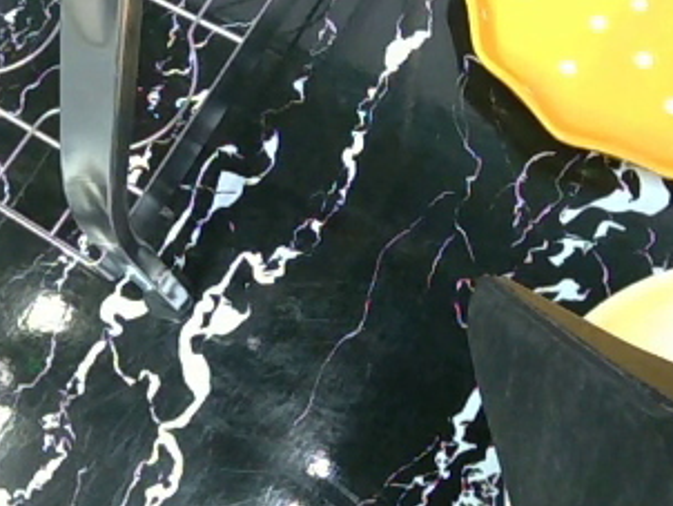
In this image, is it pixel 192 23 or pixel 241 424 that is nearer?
pixel 241 424

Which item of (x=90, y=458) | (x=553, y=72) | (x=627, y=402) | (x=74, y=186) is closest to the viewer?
(x=627, y=402)

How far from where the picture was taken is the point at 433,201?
412 mm

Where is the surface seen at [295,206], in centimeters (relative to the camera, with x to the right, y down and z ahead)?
(-2.0, -2.2, 41.3)

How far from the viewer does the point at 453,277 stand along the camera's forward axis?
0.404 m

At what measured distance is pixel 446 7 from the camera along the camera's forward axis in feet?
1.426

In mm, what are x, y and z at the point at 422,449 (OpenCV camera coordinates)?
(35, 83, 387)

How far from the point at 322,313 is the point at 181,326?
6.5cm

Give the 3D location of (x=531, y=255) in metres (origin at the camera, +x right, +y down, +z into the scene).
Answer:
(0.086, 0.000, 0.405)

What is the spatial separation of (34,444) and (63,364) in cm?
3.8

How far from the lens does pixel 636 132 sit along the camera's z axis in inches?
16.01

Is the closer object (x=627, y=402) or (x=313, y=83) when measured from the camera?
(x=627, y=402)

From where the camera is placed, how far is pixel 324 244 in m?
0.408

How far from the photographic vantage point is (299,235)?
1.344ft

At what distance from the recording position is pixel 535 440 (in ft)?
0.403

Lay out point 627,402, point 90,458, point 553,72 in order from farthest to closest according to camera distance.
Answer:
point 553,72, point 90,458, point 627,402

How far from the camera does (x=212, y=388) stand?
39.4 cm

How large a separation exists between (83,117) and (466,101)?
23.2cm

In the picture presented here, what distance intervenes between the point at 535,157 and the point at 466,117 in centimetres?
3.7

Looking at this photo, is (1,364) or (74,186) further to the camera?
(1,364)

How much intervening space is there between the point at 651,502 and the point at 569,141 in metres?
0.319

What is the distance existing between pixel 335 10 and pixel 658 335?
21.2cm

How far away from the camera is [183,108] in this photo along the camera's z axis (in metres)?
0.425
